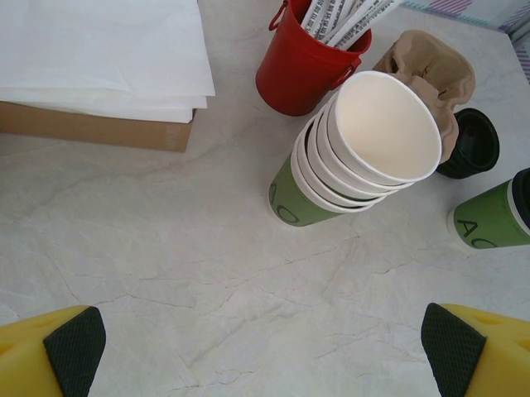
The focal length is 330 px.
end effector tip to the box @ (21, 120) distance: 0.305 meters.
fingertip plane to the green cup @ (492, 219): 0.261 meters.
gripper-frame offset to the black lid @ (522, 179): 0.289 meters right / 0.064 meters down / 0.260 meters forward.
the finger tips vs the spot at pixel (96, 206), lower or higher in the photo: Lower.
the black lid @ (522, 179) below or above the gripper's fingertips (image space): Above.
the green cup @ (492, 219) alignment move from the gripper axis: 0.273 meters right / 0.115 meters down.
